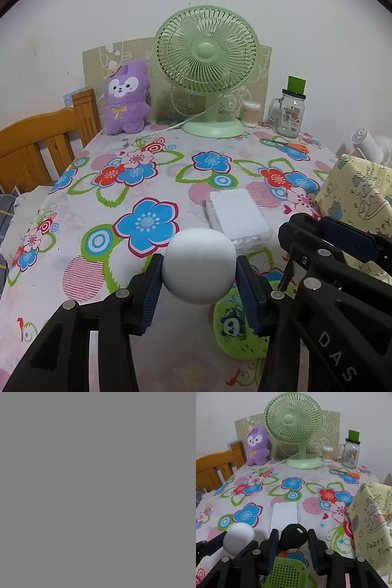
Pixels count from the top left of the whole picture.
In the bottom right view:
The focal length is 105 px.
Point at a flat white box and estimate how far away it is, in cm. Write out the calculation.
Pixel: (284, 516)
Endpoints: (270, 520), (297, 519)
Size in the image = √((297 - 270)² + (520 - 519)²) = 27 px
Actual size ≈ 5.2 cm
Depth = focal length × actual size / size in the image = 105 × 5.2 / 27 = 20.2 cm
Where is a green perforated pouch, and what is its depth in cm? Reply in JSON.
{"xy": [287, 578], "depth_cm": 13.7}
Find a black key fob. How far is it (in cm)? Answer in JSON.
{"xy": [293, 539], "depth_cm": 11.3}
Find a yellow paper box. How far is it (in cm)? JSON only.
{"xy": [375, 524], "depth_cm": 10.7}
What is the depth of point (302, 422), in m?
0.26
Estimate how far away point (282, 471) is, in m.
0.42
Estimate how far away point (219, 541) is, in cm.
11.9
